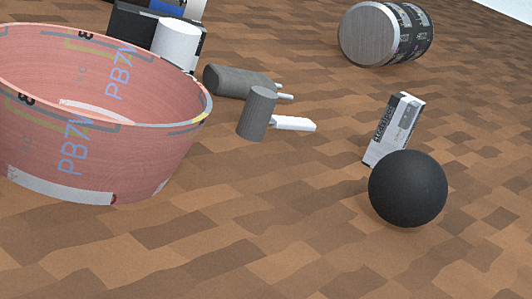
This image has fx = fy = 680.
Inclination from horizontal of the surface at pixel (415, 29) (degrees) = 59
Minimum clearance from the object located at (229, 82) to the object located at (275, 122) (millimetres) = 23
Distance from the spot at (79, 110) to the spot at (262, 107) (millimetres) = 107
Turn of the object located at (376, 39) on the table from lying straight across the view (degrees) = 58
